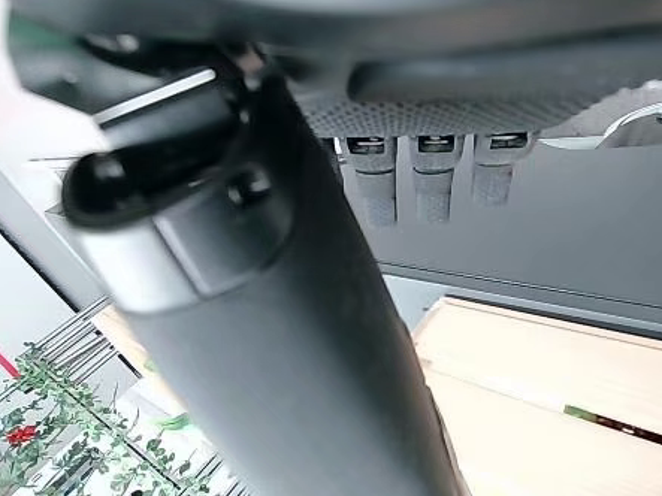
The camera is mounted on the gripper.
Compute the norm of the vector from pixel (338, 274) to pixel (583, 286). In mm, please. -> 342 millimetres.
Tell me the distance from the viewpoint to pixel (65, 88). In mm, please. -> 57 millimetres.
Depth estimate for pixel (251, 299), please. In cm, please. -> 6.1 centimetres.
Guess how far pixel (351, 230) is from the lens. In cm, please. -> 7.2 centimetres.
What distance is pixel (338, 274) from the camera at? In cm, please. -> 6.9 centimetres.
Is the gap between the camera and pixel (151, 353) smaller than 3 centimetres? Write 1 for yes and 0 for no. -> 0
